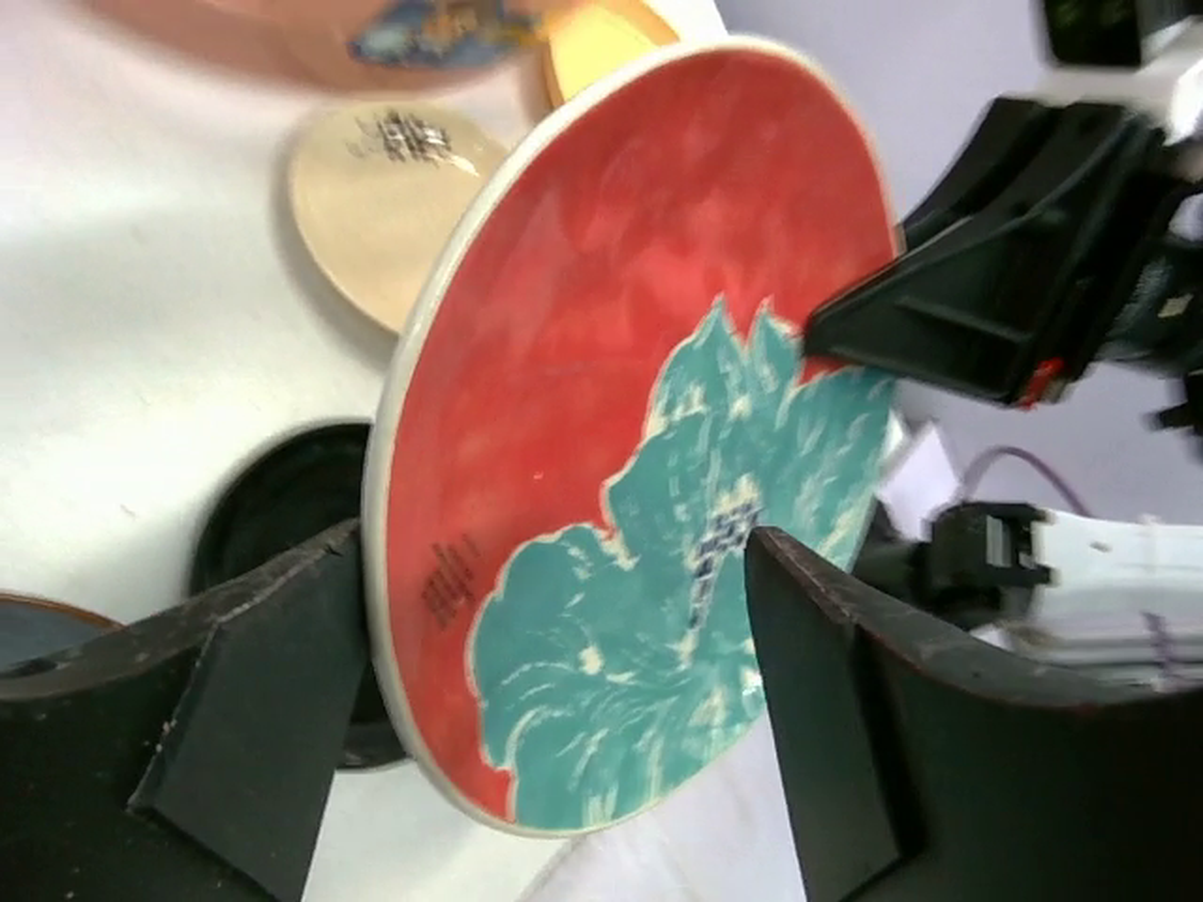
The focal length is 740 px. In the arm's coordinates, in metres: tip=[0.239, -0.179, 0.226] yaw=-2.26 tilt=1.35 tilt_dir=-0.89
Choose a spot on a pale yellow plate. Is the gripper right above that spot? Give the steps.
Pale yellow plate: at (378, 215)
Where the gripper would land: (485, 565)
Offset right in the picture ~ 0.028 m (measured in the arm's xy plane; from this camera angle, the point appears left of the landing spot)
Offset up in the picture ~ 0.222 m
Picture right, in the arm's axes = (cos(yaw), sin(yaw)) = (cos(-2.26), sin(-2.26)) = (-0.636, -0.772)
Picture up, in the arm's axes = (-sin(yaw), cos(yaw)) = (0.772, -0.636)
Move = offset right * picture right + offset up * picture up = 0.028 * (-0.636, -0.772) + 0.222 * (0.772, -0.636) = (0.154, -0.163) m
New position = tip + move = (0.239, -0.179) + (0.154, -0.163) = (0.393, -0.342) m
Length of the move = sqrt(0.154**2 + (-0.163)**2) = 0.224 m
Lined up (within 0.02 m)? 0.224 >= 0.02, so no
